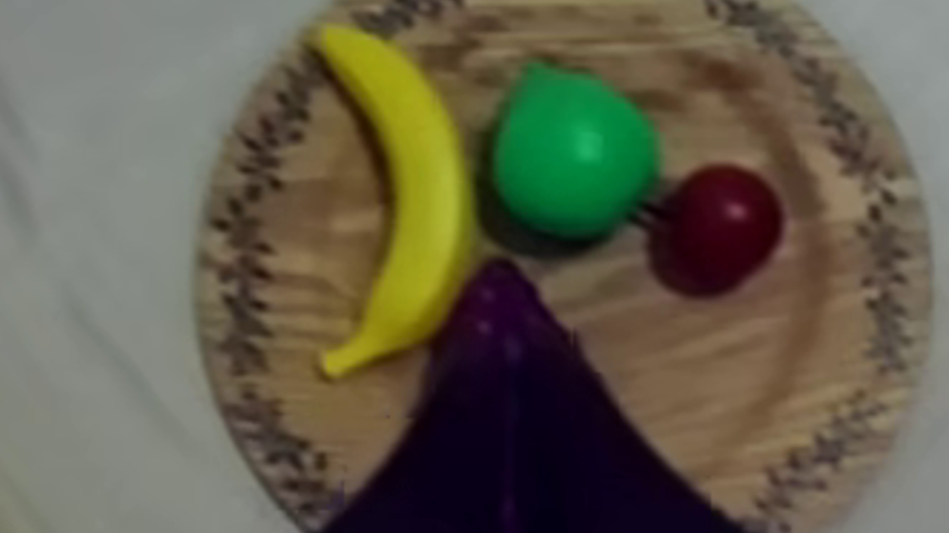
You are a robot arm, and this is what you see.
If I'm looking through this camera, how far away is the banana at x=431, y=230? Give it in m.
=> roughly 0.458 m
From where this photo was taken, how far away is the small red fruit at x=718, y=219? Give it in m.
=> roughly 0.448 m
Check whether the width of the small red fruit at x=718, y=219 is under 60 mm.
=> yes
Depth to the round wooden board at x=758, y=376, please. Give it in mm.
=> roughly 465 mm
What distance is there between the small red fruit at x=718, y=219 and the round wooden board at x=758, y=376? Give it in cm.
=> roughly 7.6 cm
